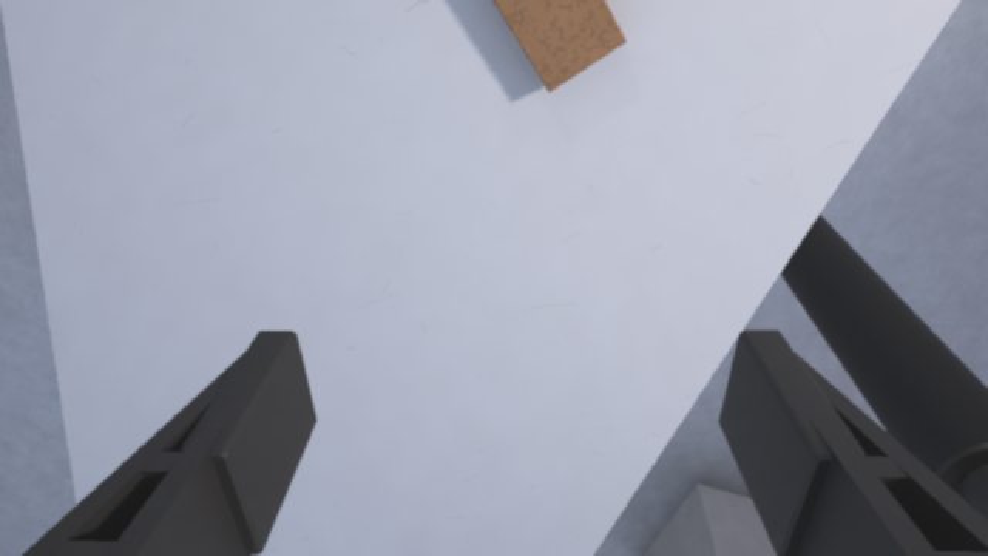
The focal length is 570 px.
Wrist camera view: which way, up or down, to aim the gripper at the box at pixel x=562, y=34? Up.
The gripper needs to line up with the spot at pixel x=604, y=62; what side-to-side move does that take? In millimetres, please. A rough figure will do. Right 54 millimeters.
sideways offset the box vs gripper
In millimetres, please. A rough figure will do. Right 27 millimeters.
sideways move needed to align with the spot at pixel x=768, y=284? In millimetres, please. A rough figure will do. Right 185 millimeters.
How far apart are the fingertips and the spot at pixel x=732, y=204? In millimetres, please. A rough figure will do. About 331 millimeters.
